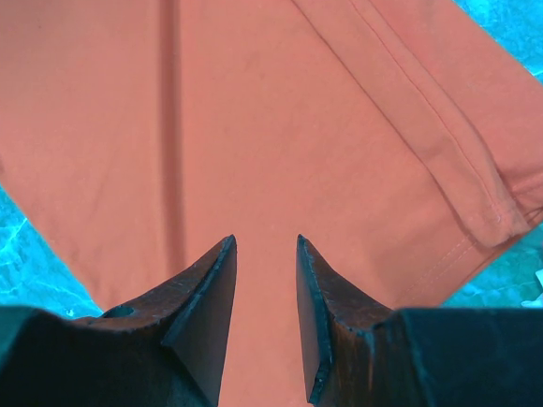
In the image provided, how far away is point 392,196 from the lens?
9.21 inches

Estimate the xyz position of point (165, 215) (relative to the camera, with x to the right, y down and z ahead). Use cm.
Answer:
(-8.1, 0.9, 28.1)

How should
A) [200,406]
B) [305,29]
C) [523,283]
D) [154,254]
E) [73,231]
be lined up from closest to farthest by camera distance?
[200,406] → [523,283] → [305,29] → [154,254] → [73,231]

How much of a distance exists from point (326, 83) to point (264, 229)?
4.23 inches

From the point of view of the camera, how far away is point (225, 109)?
263 millimetres

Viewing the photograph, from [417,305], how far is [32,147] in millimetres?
328

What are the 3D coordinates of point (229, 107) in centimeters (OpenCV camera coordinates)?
(-3.0, -6.9, 26.2)

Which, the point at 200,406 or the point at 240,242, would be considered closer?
the point at 200,406

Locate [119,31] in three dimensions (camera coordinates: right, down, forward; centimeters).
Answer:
(-11.8, -13.4, 28.5)

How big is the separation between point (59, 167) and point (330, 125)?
0.741 feet

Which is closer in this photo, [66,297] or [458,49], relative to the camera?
[458,49]

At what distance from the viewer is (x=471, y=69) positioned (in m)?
0.219

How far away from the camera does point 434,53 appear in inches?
8.83

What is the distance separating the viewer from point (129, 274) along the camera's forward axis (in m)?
0.293

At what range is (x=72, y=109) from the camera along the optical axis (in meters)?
0.301

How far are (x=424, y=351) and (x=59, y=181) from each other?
337mm

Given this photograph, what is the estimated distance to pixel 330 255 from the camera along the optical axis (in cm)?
24.7

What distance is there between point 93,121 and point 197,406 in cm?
26.7

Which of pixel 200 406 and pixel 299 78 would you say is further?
pixel 299 78

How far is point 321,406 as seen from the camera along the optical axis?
0.234ft

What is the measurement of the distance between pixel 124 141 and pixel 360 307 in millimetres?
257

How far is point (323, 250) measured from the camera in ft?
0.816

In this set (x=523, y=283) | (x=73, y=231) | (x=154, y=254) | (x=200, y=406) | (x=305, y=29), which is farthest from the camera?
(x=73, y=231)
